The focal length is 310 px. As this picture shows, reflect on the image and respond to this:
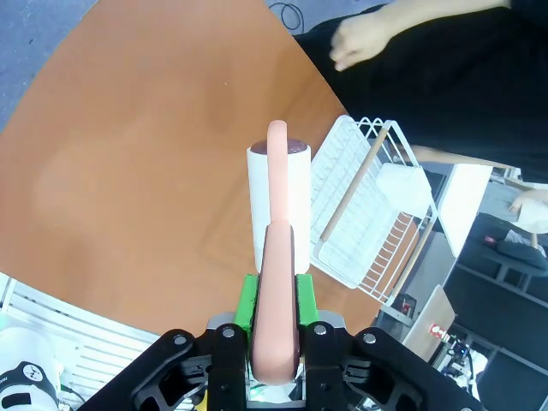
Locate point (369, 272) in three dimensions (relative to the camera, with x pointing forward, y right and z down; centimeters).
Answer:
(93.1, 30.2, 19.5)

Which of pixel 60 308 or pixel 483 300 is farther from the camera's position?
pixel 483 300

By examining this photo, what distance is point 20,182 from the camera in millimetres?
321

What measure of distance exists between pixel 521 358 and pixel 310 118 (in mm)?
4544

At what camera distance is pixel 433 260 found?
3628mm

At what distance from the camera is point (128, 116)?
397 millimetres

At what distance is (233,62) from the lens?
1.539 feet

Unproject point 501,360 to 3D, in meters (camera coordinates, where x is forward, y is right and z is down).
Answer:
(3.085, 3.144, 2.059)

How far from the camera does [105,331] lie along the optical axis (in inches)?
20.75

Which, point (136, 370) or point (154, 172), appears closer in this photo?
point (136, 370)

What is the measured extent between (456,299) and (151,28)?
498.0cm

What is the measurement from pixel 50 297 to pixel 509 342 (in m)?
4.839

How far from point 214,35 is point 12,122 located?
0.329 meters

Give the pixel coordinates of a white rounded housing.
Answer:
(21,382)

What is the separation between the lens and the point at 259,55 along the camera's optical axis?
19.45 inches

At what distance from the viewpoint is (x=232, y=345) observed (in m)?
0.099

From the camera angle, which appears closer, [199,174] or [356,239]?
[199,174]

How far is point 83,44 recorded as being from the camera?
321 millimetres
